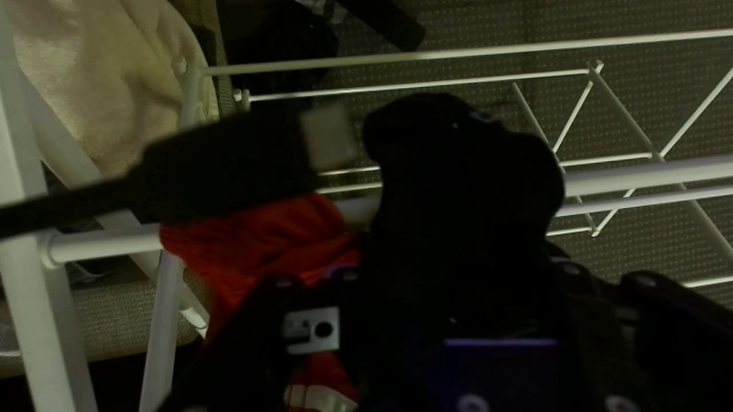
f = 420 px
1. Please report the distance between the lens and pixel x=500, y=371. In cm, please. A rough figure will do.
9 cm.
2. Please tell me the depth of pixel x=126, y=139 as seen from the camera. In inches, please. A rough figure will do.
17 in.
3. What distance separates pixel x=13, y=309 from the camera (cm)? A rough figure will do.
15 cm.
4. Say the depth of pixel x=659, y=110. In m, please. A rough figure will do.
1.24 m.
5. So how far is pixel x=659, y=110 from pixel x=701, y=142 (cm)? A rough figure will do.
20 cm.
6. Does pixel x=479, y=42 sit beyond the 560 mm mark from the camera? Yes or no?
Yes.
